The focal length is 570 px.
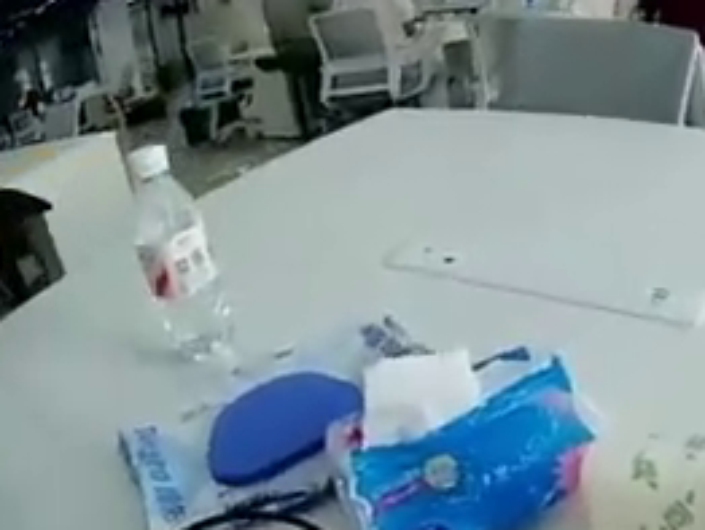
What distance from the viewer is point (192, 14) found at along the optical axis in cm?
556.0

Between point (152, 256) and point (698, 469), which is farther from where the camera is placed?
point (152, 256)

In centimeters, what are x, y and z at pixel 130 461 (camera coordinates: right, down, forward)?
(-15.7, 12.8, 35.6)

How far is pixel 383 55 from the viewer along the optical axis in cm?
302.4

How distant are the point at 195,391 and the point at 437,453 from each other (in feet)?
0.78

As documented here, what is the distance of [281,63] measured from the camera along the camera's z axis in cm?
384.4

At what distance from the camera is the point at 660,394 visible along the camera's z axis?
32.8cm

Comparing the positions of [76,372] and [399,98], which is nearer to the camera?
[76,372]

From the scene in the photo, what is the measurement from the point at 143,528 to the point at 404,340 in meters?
0.22

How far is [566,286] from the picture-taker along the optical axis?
0.47 meters

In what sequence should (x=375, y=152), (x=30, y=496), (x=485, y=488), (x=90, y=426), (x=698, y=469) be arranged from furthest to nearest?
(x=375, y=152)
(x=90, y=426)
(x=30, y=496)
(x=485, y=488)
(x=698, y=469)

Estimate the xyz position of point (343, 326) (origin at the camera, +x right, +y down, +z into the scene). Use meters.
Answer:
(-0.008, 0.052, 0.484)

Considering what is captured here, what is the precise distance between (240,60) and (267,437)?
4.90m

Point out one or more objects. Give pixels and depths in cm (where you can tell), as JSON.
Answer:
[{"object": "blue pouch", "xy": [275, 426], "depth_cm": 36.4}, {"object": "blue tissue pack", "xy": [474, 453], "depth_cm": 27.7}, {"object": "paper cup", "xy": [684, 493], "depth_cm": 19.8}, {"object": "thin white strip", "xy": [550, 283], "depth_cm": 47.7}, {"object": "clear plastic water bottle", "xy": [178, 270]}]

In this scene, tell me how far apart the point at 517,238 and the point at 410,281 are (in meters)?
0.13

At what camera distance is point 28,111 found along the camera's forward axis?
5.23 metres

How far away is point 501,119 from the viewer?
1.02 m

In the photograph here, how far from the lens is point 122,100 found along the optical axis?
18.923 feet
